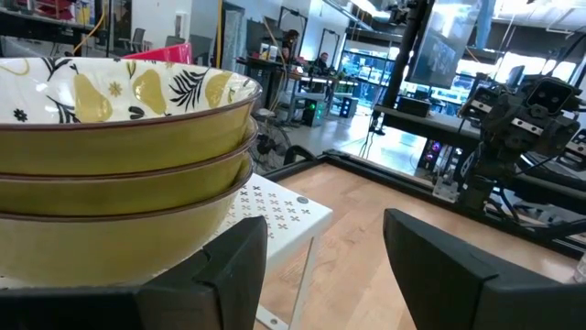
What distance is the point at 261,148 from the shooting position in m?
3.021

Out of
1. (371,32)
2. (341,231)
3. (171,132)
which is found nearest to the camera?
(171,132)

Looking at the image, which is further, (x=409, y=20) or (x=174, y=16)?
(x=174, y=16)

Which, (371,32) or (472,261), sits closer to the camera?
(472,261)

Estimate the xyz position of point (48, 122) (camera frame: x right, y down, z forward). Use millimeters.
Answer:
(-123, -23, 146)

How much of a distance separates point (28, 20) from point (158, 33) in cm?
301.3

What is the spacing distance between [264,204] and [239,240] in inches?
5.65

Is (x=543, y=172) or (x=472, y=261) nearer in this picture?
(x=472, y=261)

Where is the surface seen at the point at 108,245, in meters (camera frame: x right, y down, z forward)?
(-0.060, 0.024, 0.093)

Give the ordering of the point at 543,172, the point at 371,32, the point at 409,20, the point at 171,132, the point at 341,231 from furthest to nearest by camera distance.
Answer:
the point at 371,32 → the point at 409,20 → the point at 543,172 → the point at 341,231 → the point at 171,132

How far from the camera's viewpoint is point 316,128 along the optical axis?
4.697m

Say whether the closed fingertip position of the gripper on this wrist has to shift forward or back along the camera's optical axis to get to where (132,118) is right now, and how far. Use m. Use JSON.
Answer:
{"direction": "forward", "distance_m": 0.055}

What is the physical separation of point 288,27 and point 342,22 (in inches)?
33.73

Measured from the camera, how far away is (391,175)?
0.797m

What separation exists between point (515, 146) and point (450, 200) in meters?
0.251

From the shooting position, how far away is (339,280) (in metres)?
0.371

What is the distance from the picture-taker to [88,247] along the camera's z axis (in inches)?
3.59

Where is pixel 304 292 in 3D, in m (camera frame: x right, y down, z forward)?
(0.008, 0.117, 0.278)

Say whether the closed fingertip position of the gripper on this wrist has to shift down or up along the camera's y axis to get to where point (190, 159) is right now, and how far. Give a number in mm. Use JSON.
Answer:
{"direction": "up", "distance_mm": 22}

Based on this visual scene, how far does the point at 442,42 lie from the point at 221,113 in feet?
4.630

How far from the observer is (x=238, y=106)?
106mm

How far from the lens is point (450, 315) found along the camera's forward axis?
0.223ft

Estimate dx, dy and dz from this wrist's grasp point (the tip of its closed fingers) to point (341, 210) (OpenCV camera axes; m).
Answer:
(0.078, 0.060, 0.451)

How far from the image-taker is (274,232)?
193mm

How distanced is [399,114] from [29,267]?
1.193m

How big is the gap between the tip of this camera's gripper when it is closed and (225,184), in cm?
4.0

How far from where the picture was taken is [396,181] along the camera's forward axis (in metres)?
0.758
